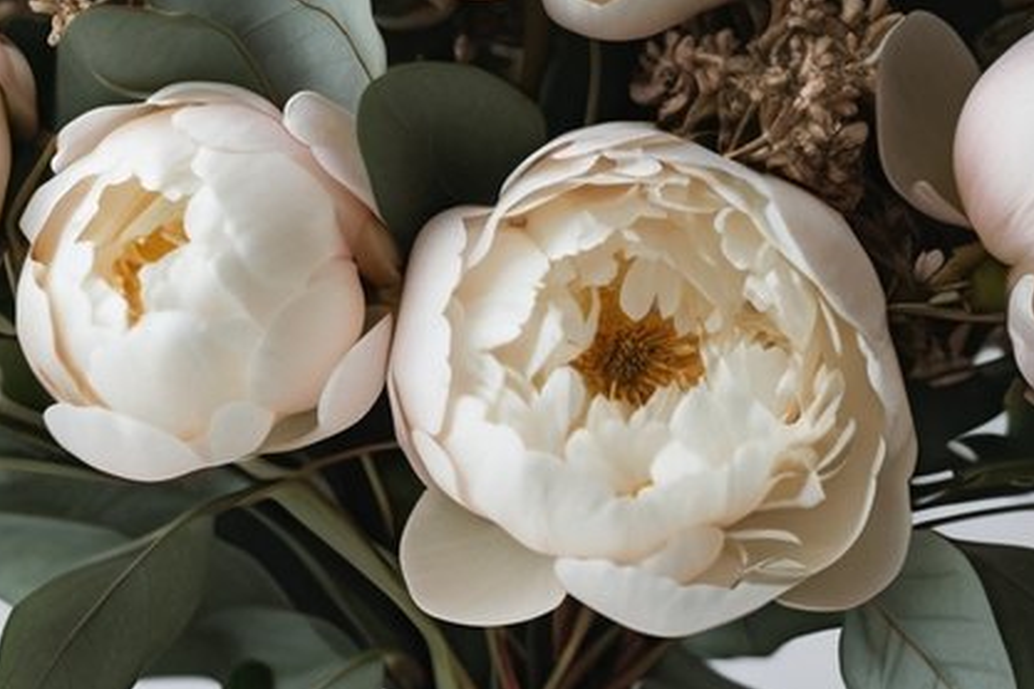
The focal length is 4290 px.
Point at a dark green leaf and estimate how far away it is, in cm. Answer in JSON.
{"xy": [90, 643], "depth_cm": 81.4}
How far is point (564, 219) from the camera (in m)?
0.77
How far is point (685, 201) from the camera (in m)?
0.77
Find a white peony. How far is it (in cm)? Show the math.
Location: (650, 397)
Edge pixels: (397, 325), (908, 469)
Apparent span = sqrt((908 - 397)**2 + (469 - 325)**2) = 531 px
Real span ~ 9.5 cm
Depth = focal length * real span / apparent span = 4290 * 9.5 / 531 = 76.8 cm
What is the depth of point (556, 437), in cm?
75.4
